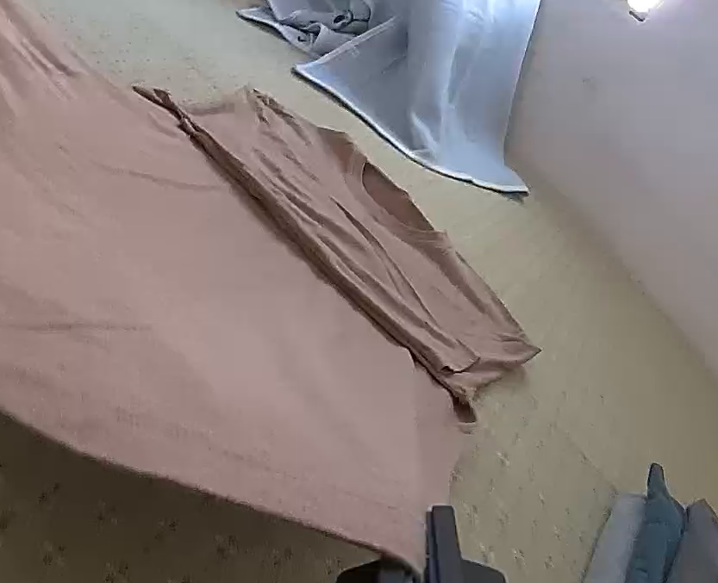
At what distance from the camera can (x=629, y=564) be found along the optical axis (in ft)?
1.336

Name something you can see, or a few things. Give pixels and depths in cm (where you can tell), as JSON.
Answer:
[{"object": "shirt", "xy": [127, 271]}, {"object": "bed", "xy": [101, 564], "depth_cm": 25.6}]

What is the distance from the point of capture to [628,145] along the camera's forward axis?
1263 millimetres

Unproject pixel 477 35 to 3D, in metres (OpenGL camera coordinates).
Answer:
(0.246, 0.590, -1.083)

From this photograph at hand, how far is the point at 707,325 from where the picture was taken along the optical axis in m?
1.242

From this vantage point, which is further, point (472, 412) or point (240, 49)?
point (240, 49)

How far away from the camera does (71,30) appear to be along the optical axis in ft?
2.217

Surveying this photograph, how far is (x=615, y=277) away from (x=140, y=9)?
1.224 meters

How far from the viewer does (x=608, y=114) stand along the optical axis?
1.272 metres

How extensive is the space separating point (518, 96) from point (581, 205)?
1.165 ft

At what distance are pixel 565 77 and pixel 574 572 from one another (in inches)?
50.43

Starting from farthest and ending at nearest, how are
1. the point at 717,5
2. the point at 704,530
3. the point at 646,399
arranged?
the point at 717,5, the point at 646,399, the point at 704,530

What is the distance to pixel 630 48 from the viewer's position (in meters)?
1.199

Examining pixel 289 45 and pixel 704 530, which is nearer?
pixel 704 530

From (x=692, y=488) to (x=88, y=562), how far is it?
871mm

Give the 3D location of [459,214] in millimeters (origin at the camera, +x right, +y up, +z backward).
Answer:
(170, 134, -896)

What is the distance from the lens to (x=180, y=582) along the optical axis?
10.78 inches

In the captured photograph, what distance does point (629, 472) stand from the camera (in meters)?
0.631
